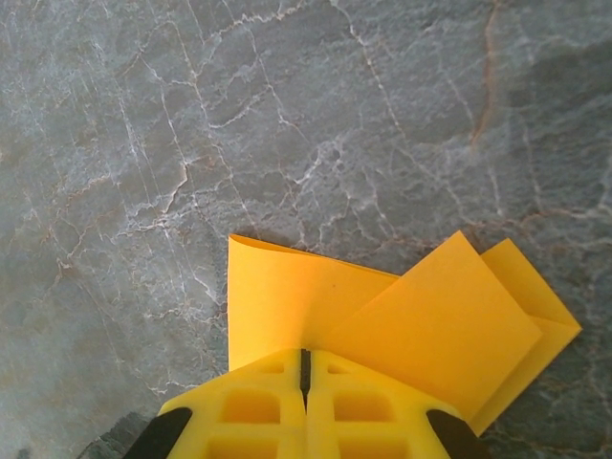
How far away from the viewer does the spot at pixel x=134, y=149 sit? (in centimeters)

About 11.8 cm

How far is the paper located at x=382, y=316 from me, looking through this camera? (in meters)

About 0.077 m

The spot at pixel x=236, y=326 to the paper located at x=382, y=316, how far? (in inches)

About 1.8 in

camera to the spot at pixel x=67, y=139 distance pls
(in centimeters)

About 14.1 cm

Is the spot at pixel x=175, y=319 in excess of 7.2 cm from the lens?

Yes

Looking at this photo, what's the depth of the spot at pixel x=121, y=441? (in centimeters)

About 17.1 cm

